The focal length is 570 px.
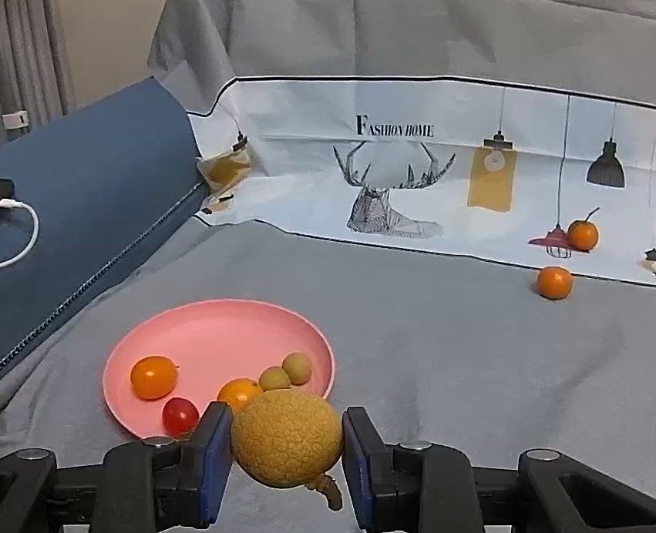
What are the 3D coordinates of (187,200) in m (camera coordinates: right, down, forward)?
(-0.193, -0.092, 0.781)

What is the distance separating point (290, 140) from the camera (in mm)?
846

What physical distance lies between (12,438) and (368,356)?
1.065 ft

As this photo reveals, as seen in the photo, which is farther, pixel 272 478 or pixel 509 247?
pixel 509 247

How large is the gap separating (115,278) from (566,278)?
0.500 metres

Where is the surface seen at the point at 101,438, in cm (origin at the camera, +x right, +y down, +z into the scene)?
(-18.1, 13.8, 42.5)

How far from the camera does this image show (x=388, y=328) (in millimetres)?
567

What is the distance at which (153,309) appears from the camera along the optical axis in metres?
0.573

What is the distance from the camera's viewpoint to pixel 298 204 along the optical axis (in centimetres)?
79.5

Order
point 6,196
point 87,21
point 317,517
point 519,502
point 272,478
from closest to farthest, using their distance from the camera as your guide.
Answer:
point 519,502 < point 272,478 < point 317,517 < point 6,196 < point 87,21

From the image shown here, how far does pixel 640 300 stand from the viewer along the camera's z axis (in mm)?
582

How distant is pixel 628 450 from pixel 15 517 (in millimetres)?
460

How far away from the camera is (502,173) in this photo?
78.2 centimetres

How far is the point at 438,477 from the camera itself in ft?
0.285

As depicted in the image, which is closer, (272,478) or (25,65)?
(272,478)

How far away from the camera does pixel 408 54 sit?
0.757 m

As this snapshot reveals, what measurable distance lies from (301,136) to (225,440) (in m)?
0.757

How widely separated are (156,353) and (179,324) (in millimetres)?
42

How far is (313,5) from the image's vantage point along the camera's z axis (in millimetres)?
774

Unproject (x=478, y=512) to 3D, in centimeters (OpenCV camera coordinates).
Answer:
(2.2, 3.4, 7.4)

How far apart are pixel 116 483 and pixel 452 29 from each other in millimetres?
767

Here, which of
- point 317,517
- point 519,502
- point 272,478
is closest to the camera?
point 519,502

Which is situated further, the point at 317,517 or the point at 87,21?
the point at 87,21
